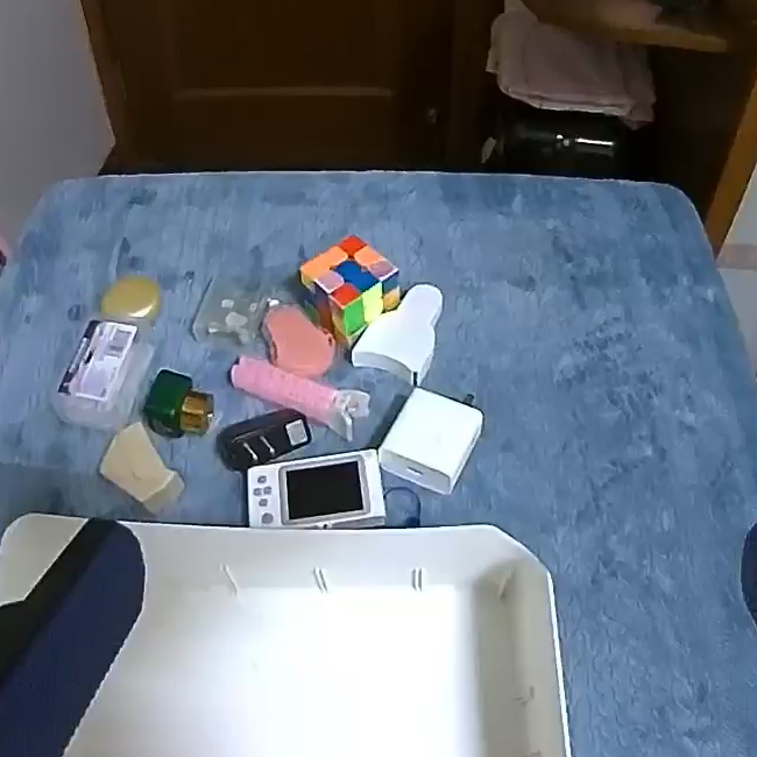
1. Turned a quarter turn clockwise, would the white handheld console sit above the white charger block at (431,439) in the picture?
yes
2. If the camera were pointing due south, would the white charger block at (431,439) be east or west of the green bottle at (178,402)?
west
